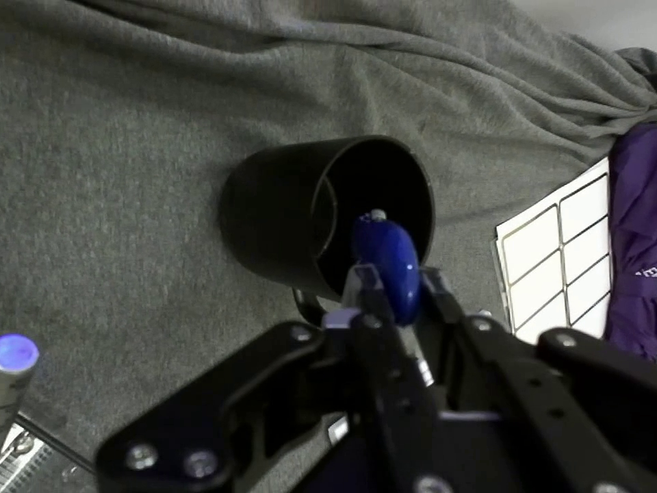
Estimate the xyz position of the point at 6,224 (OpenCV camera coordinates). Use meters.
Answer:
(-0.158, -0.011, 0.241)

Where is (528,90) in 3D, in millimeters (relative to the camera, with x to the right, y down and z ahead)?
(179, -139, 457)

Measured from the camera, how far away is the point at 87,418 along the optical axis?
27.3cm

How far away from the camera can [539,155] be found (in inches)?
20.28

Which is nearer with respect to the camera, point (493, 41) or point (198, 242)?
point (198, 242)

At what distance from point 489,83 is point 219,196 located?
244 mm

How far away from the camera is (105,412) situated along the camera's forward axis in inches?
10.98

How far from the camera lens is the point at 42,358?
0.843 feet

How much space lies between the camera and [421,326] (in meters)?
0.161

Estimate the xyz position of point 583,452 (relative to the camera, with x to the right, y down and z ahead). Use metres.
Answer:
(0.039, 0.031, 0.077)

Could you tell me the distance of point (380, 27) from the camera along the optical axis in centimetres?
35.0

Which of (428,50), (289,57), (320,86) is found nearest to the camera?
(289,57)

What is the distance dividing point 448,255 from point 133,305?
274mm

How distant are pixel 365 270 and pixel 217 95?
0.181 metres

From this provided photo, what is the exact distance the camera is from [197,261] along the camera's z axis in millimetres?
304

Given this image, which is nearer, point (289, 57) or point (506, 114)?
point (289, 57)

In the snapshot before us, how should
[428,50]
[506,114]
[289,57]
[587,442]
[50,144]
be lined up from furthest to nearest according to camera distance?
[506,114], [428,50], [289,57], [50,144], [587,442]

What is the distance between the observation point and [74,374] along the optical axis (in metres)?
0.267

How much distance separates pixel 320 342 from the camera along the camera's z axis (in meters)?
0.118

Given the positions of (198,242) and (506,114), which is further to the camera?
(506,114)

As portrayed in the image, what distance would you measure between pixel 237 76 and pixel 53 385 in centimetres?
19.8

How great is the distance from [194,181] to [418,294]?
0.183 m

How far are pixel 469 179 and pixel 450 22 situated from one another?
0.430 ft
